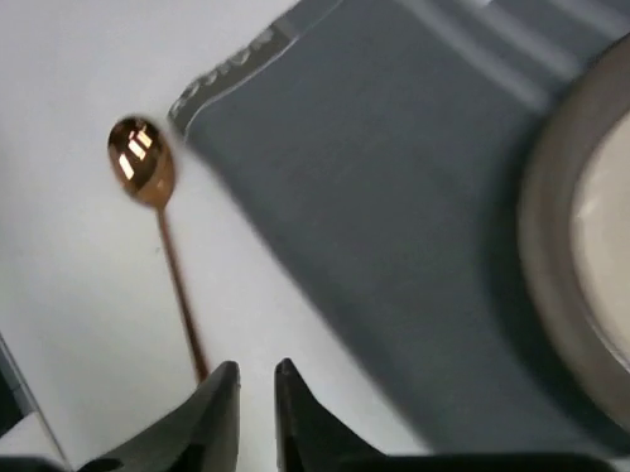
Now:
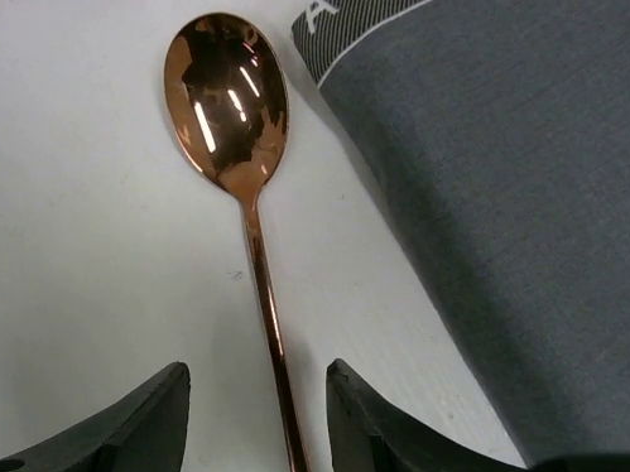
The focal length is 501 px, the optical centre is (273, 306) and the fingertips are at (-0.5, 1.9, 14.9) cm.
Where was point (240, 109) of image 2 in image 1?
[139, 154]
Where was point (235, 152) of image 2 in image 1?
[142, 177]
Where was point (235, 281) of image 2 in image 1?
[155, 254]
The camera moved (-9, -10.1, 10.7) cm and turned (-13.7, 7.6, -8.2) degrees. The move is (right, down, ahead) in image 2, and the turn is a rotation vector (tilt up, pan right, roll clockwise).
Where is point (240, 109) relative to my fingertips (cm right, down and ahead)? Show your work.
Match in image 1: (139, 154)
Lens distortion: small
Without the rotation = (139, 154) rotated by (13.7, -7.6, 8.2) degrees = (81, -28)
Disparity in x = 81 - 240 = -159 px
Pixels from centre = 81 - 273 = -192 px
Depth = (focal length * move right - pixels from centre * move ahead) / disparity = (501 * (-9) - (-192) * 10.7) / (-159) = (-4509 - (-2054.4)) / (-159) = -2454.6 / (-159) = 15.4 cm
Right of the camera = (x - centre x) * depth / focal length = (240 - 273) * 15.4 / 501 = -1.0 cm
Down from the camera = (y - centre y) * depth / focal length = (109 - 306) * 15.4 / 501 = -6.1 cm
Offset = (right, down, depth) - fingertips = (-1.0, -6.1, 15.4) - (-0.5, 1.9, 14.9) = (-0.5, -8.0, 0.5) cm
Is that point where the fingertips would close? no
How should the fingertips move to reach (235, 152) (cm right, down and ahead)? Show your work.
Match in image 1: (142, 177)
Lens distortion: small
Without the rotation = (142, 177) rotated by (13.7, -7.6, 8.2) degrees = (82, 2)
Disparity in x = 82 - 235 = -153 px
Pixels from centre = 82 - 273 = -191 px
Depth = (focal length * move right - pixels from centre * move ahead) / disparity = (501 * (-9) - (-191) * 10.7) / (-153) = (-4509 - (-2043.7)) / (-153) = -2465.3 / (-153) = 16.1 cm
Right of the camera = (x - centre x) * depth / focal length = (235 - 273) * 16.1 / 501 = -1.2 cm
Down from the camera = (y - centre y) * depth / focal length = (152 - 306) * 16.1 / 501 = -4.9 cm
Offset = (right, down, depth) - fingertips = (-1.2, -4.9, 16.1) - (-0.5, 1.9, 14.9) = (-0.7, -6.8, 1.2) cm
Is that point where the fingertips would close? no
